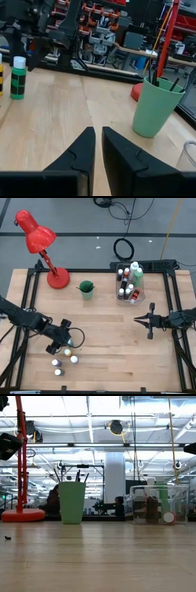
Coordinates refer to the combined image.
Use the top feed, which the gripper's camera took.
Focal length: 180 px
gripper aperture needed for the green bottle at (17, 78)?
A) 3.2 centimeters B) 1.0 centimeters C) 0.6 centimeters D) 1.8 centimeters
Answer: A)
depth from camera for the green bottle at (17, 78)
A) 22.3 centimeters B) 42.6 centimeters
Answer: B)
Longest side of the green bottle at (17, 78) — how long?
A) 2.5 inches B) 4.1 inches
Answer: B)
